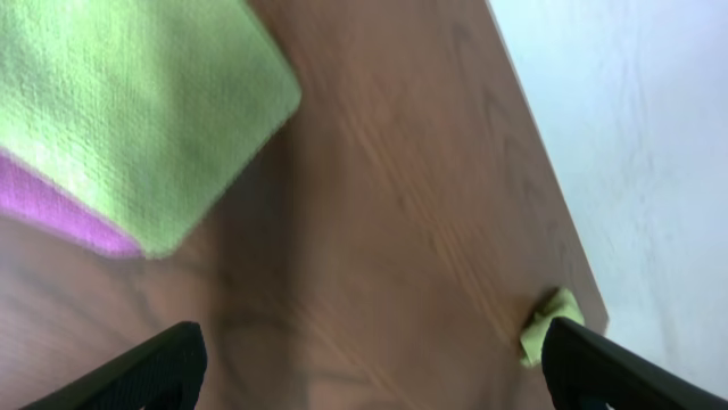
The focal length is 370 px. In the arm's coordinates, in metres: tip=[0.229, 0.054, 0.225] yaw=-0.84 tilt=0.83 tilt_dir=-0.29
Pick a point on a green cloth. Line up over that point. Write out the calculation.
Green cloth: pixel (150, 92)
Going straight down, the gripper lands at: (144, 235)
Error right in the image ≈ -0.017 m
Error up in the image ≈ 0.083 m
Image right, in the arm's axes = (cos(yaw), sin(yaw)) = (cos(-0.84), sin(-0.84)) = (0.667, -0.745)
Image up, in the arm's axes = (-sin(yaw), cos(yaw)) = (0.745, 0.667)
Move = error right × image right + error up × image up = -0.017 × (0.667, -0.745) + 0.083 × (0.745, 0.667) = (0.050, 0.068) m
Target = tip + move = (0.229, 0.054) + (0.050, 0.068) = (0.279, 0.122) m
Distance to move = √(0.050² + 0.068²) = 0.084 m
Lined up before moving (within 0.02 m)? 0.084 ≥ 0.02, so no
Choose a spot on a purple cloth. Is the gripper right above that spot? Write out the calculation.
Purple cloth: pixel (34, 203)
Going straight down, the gripper lands at: (144, 235)
Error right in the image ≈ -0.060 m
Error up in the image ≈ 0.029 m
Image right, in the arm's axes = (cos(yaw), sin(yaw)) = (cos(-0.84), sin(-0.84)) = (0.667, -0.745)
Image up, in the arm's axes = (-sin(yaw), cos(yaw)) = (0.745, 0.667)
Move = error right × image right + error up × image up = -0.060 × (0.667, -0.745) + 0.029 × (0.745, 0.667) = (-0.018, 0.064) m
Target = tip + move = (0.229, 0.054) + (-0.018, 0.064) = (0.211, 0.118) m
Distance to move = √((-0.018)² + 0.064²) = 0.066 m
Lined up (within 0.02 m)? 0.066 ≥ 0.02, so no
